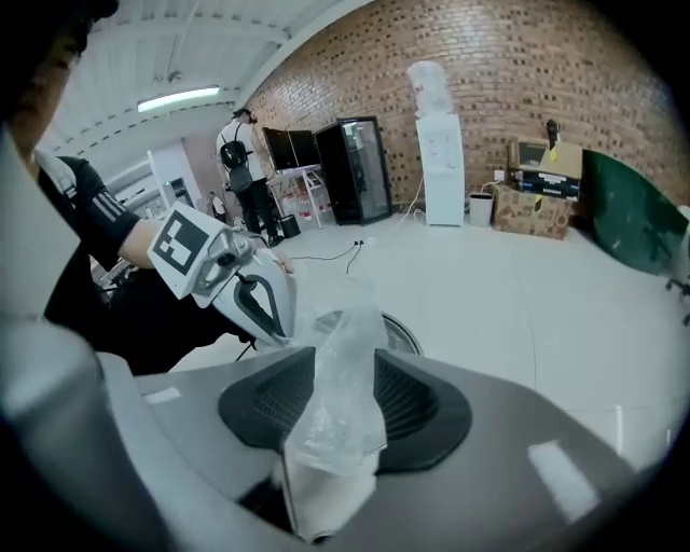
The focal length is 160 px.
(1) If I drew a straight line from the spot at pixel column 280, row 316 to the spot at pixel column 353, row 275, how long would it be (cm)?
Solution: 78.7 cm
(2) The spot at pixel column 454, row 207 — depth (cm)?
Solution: 106.3 cm
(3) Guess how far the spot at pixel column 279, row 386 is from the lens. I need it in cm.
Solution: 7.2 cm
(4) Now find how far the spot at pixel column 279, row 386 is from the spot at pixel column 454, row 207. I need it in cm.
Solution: 142.2 cm
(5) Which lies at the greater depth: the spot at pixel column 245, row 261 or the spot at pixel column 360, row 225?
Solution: The spot at pixel column 360, row 225
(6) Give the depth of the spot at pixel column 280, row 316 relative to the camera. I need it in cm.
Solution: 17.1 cm
